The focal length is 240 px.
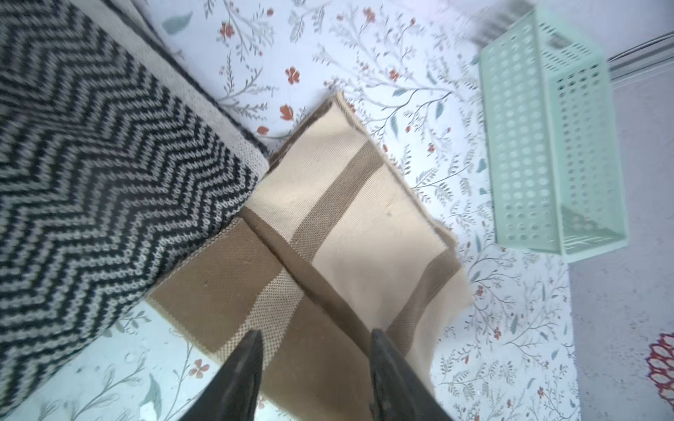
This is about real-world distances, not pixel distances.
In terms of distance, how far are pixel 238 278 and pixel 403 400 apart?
14.5 centimetres

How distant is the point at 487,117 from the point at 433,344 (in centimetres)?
32.7

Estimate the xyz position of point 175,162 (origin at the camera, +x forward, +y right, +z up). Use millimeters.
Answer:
(174, -108, 32)

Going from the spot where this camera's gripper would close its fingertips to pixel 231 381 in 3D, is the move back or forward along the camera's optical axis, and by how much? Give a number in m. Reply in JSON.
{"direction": "back", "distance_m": 0.029}

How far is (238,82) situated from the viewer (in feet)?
0.718

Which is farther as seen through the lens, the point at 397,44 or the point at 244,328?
the point at 397,44

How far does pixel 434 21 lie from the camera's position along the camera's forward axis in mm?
338

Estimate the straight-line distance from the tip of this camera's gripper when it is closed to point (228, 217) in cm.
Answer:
12.5

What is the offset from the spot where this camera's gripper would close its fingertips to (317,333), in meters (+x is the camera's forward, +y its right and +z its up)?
(0.106, -0.004, -0.049)

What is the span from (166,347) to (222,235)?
0.307 feet

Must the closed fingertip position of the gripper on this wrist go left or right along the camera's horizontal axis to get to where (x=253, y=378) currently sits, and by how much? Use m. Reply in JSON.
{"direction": "left", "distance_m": 0.024}

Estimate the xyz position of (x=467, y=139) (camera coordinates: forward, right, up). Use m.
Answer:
(0.353, 0.218, 0.097)

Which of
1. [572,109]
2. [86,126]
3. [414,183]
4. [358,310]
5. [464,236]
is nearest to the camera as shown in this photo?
[86,126]

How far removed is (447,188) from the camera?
1.072 ft

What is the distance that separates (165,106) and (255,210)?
0.334 feet

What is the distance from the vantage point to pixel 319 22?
25.9 cm

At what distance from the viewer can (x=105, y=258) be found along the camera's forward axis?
14.6 centimetres

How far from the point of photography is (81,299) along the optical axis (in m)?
0.139

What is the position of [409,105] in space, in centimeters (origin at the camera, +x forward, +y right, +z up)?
(30.6, 11.3, 12.6)

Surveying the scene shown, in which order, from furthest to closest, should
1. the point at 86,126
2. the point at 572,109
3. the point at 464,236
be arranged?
the point at 572,109, the point at 464,236, the point at 86,126

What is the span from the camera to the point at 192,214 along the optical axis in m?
0.171

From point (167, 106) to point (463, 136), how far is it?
1.215 ft

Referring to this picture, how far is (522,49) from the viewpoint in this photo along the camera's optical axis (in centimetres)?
32.9

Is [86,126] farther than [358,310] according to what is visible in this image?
No

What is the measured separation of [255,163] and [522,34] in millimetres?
410

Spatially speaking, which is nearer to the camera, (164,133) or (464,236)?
(164,133)

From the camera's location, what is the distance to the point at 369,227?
0.263 m
